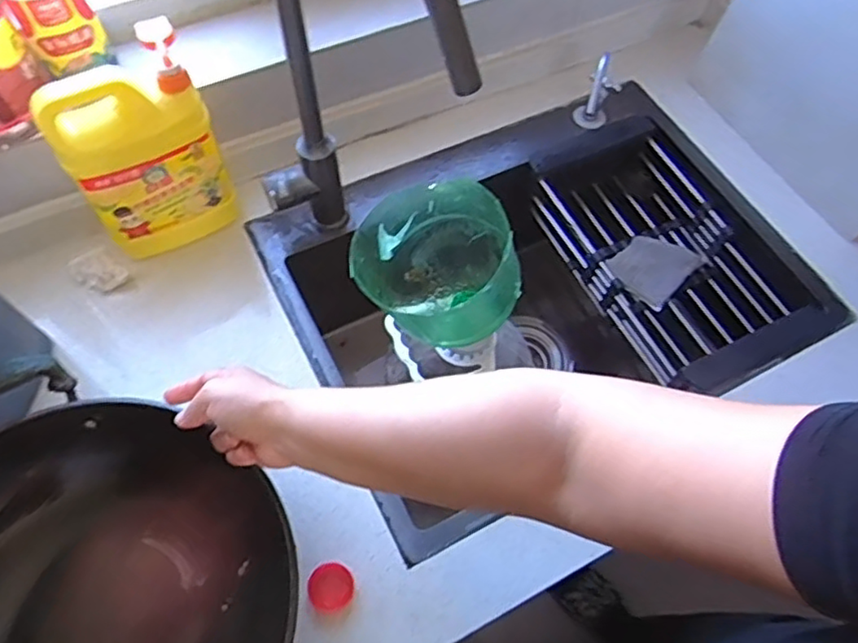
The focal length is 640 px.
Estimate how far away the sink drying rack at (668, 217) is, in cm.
82.5
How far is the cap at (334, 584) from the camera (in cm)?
57.7
